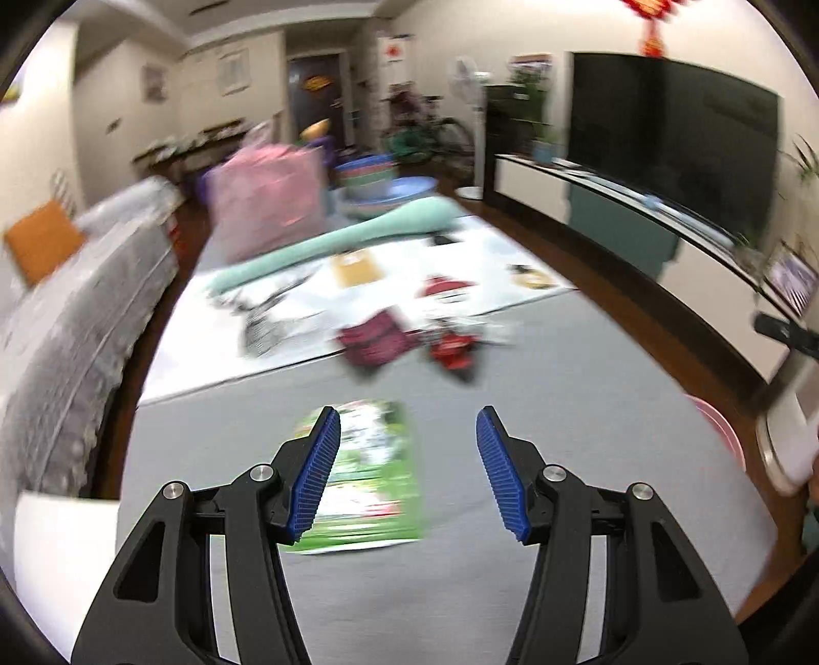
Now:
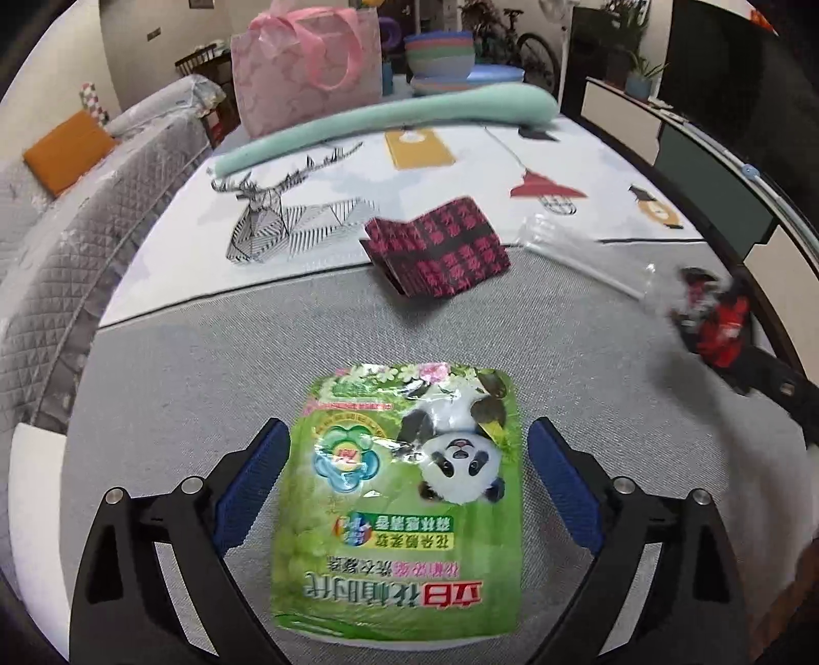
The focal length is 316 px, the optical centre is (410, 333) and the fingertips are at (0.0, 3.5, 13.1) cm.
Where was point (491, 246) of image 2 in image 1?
[407, 333]
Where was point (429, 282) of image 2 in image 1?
[373, 357]
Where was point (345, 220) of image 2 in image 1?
[314, 328]
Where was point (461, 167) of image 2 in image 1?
[388, 279]
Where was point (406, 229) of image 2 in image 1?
[356, 330]
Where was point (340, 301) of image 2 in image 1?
[321, 376]
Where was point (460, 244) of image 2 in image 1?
[390, 335]
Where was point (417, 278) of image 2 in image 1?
[366, 356]
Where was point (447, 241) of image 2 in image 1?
[382, 334]
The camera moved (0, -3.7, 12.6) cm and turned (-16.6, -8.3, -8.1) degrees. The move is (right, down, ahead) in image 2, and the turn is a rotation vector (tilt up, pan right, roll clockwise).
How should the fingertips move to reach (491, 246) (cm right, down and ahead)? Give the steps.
Match in image 1: (407, 333)
Lens distortion: too large to triangulate
Depth by eye: about 17.4 cm
Right of the camera: about 4.7 cm
Down from the camera: about -5.0 cm
From the fingertips = (right, down, depth) - fingertips = (4.7, -5.0, 17.4) - (0.0, 3.5, 13.1) = (4.7, -8.5, 4.3) cm
Between the fingers? no
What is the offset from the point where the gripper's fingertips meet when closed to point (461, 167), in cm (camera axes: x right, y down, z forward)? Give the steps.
Match in image 1: (388, 279)
Lens distortion: too large to triangulate
Depth by eye: about 26.1 cm
Right of the camera: about 4.8 cm
Down from the camera: about -15.5 cm
From the fingertips = (right, down, depth) - fingertips = (4.8, -15.5, 26.1) - (0.0, 3.5, 13.1) = (4.8, -19.0, 13.0) cm
Between the fingers? no
